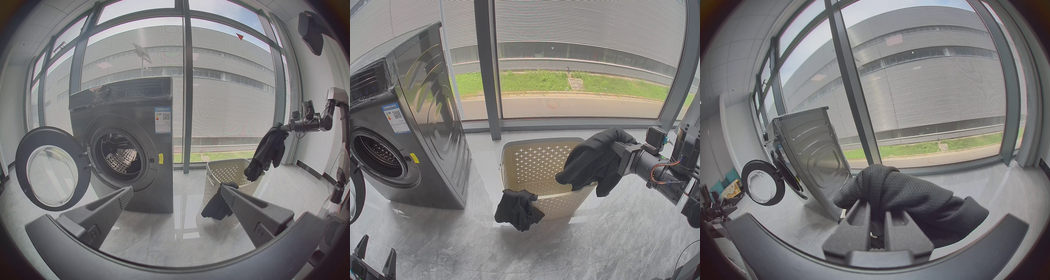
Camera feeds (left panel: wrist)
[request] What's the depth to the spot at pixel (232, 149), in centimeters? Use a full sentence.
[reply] The spot at pixel (232, 149) sits 116.2 centimeters from the camera.
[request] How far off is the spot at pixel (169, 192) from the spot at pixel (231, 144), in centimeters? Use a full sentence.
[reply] The real-world distance between the spot at pixel (231, 144) and the spot at pixel (169, 192) is approximately 103.6 centimeters.
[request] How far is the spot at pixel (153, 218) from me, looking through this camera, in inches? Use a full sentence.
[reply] The distance from the camera to the spot at pixel (153, 218) is 21.4 inches.
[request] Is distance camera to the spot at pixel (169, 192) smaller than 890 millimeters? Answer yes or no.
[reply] yes
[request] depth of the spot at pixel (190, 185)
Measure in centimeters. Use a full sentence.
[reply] The spot at pixel (190, 185) has a depth from the camera of 90.2 centimeters.
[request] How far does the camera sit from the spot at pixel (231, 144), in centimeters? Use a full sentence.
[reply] The distance from the camera to the spot at pixel (231, 144) is 113.6 centimeters.
